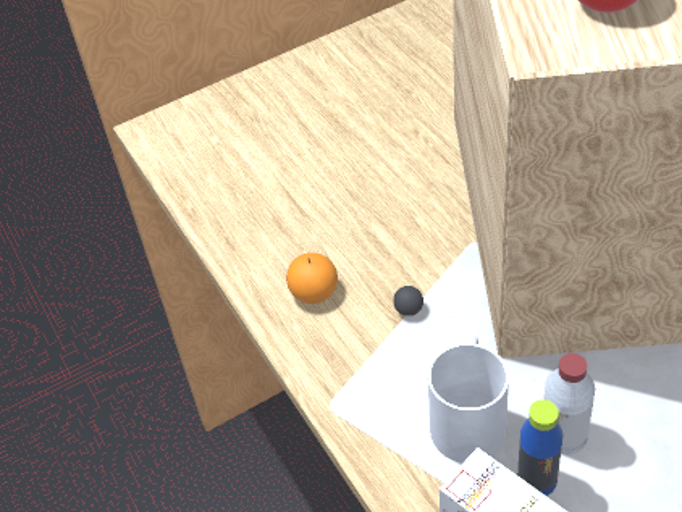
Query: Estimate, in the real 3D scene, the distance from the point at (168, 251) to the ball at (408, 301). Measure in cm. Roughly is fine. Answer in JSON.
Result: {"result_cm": 71}
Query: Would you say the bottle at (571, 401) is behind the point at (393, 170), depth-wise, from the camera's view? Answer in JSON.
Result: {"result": false}
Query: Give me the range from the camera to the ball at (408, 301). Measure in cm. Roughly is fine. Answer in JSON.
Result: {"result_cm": 137}
